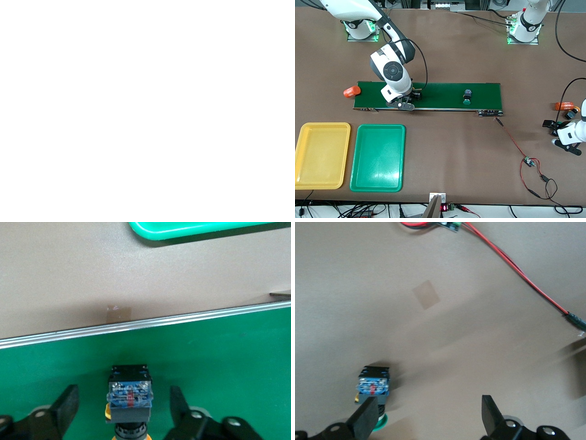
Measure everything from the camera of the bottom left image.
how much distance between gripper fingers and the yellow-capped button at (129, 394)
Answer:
That's about 2.7 centimeters.
